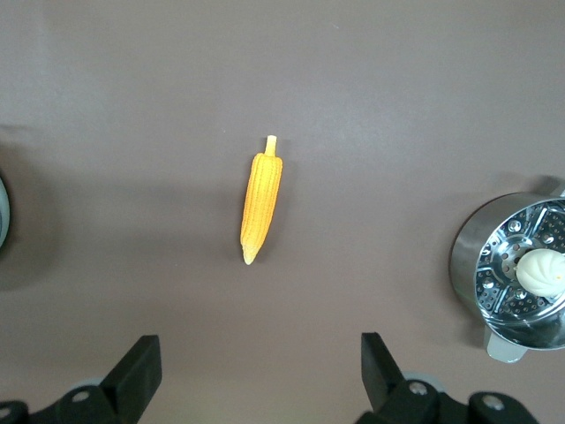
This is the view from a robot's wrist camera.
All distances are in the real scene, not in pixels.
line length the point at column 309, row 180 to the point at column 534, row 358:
524 millimeters
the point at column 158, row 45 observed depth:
531 millimeters
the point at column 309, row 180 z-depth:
565 millimeters
